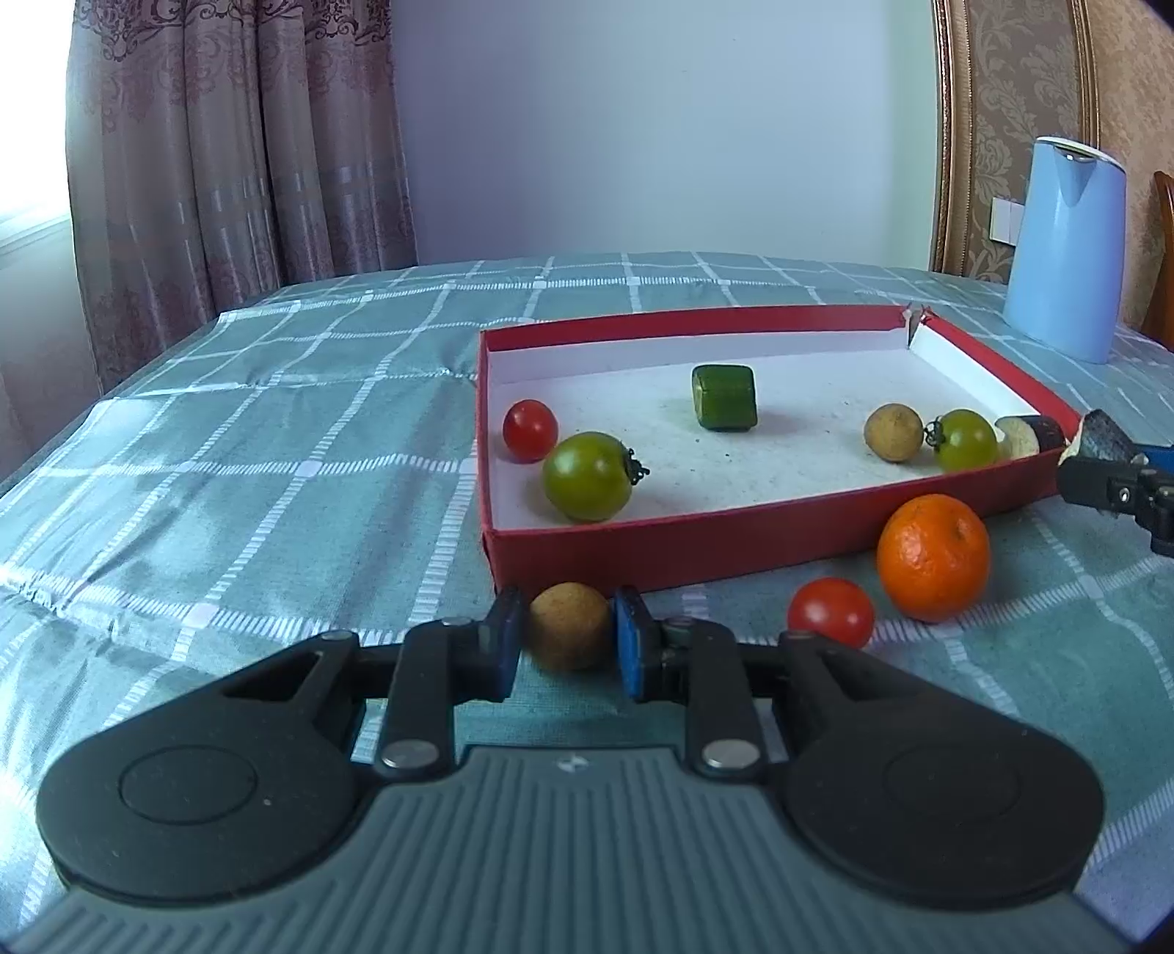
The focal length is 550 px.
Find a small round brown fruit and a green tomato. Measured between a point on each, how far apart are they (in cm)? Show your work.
Small round brown fruit: pixel (568, 643), depth ≈ 13.9 cm
Green tomato: pixel (587, 478), depth ≈ 19.9 cm
Gap in the image plane ≈ 4.3 cm
Depth gap = 19.9 - 13.9 = 6.0 cm
Straight-line distance = √(gap in the image plane² + depth gap²) = √(4.3² + 6.0²) = 7.4 cm
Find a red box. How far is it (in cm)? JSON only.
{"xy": [660, 544], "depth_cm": 16.7}
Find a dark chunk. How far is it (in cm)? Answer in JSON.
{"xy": [1027, 437], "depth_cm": 19.7}
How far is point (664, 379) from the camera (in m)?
0.32
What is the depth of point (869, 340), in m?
0.35
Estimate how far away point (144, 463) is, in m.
0.27
